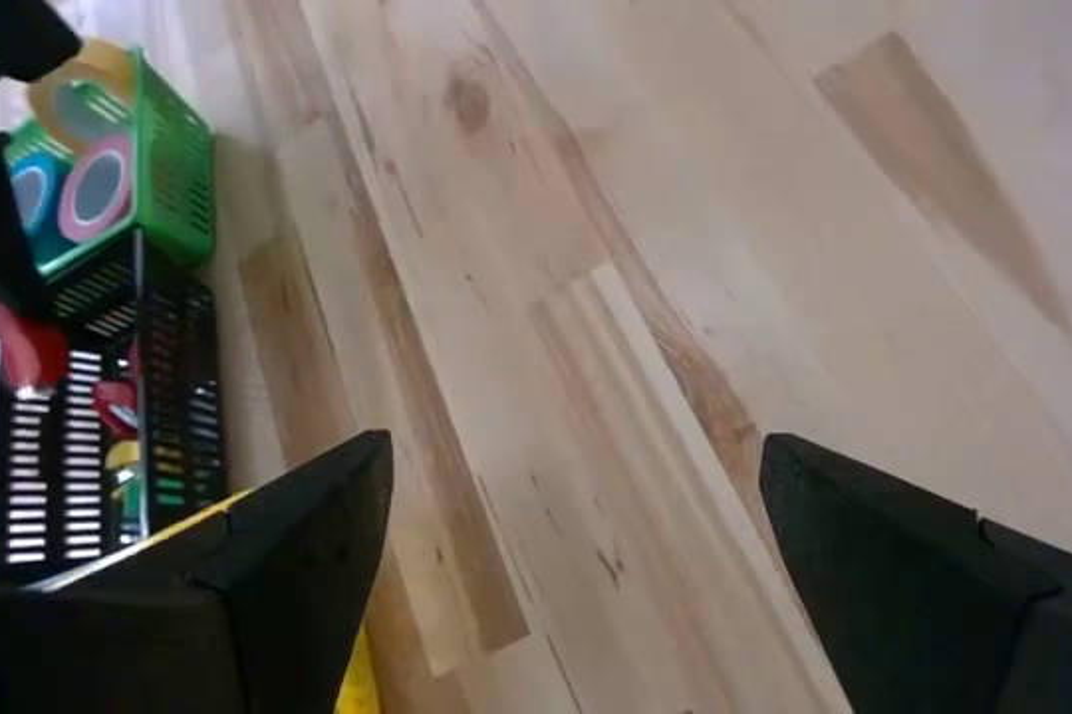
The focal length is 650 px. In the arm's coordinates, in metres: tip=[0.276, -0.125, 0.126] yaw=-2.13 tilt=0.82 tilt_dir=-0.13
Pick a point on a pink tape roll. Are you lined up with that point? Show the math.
Pink tape roll: pixel (96, 199)
Spot straight below the gripper: (705, 543)
Offset right in the image ≈ -0.276 m
Offset up in the image ≈ 0.177 m
Image right, in the arm's axes = (cos(yaw), sin(yaw)) = (cos(-2.13), sin(-2.13)) = (-0.531, -0.848)
Image up, in the arm's axes = (-sin(yaw), cos(yaw)) = (0.848, -0.531)
Move = offset right * image right + offset up * image up = -0.276 * (-0.531, -0.848) + 0.177 * (0.848, -0.531) = (0.297, 0.140) m
Goal = tip + move = (0.276, -0.125) + (0.297, 0.140) = (0.573, 0.015) m
Length of the move = sqrt(0.297^2 + 0.140^2) = 0.328 m
Lined up (within 0.02 m)? 0.328 >= 0.02, so no
